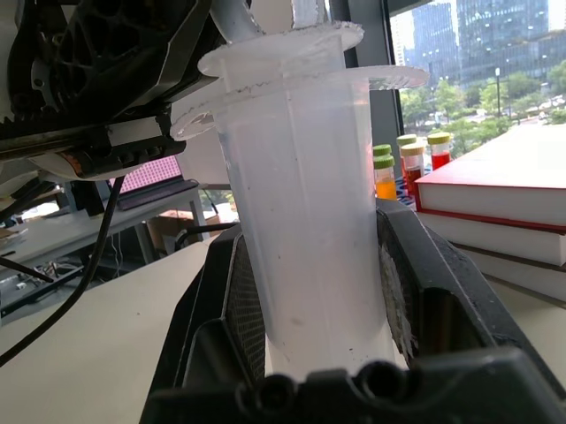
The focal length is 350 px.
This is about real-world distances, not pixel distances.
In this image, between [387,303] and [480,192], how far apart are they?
10.69 inches

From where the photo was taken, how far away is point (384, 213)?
0.266 ft

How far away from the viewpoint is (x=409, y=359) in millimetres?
69

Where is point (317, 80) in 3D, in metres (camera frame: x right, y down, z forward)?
(0.007, -0.025, 0.066)

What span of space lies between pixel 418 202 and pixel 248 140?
328mm

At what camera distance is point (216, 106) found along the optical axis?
7.3cm

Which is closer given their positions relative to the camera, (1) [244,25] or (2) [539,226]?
(1) [244,25]

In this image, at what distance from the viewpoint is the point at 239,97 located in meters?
0.069

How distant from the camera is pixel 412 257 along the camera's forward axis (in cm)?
6.5

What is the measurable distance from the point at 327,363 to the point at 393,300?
0.076 ft

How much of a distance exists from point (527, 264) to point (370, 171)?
11.11 inches

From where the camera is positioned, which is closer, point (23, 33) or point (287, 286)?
point (287, 286)

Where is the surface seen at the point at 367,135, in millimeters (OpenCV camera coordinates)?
(19, -16, 75)

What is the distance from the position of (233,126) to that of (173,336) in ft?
0.139

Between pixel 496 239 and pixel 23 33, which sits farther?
pixel 496 239

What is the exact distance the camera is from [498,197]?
29.4 centimetres

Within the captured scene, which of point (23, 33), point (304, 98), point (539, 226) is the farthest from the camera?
point (539, 226)

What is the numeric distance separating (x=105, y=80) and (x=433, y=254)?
0.088 m

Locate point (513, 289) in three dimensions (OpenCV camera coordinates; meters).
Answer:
(0.210, 0.071, 0.311)

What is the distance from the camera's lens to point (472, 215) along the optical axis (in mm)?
316

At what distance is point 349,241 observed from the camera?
76mm

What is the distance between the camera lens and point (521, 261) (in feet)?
0.950

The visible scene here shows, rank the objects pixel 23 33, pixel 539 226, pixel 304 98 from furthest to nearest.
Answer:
1. pixel 539 226
2. pixel 23 33
3. pixel 304 98
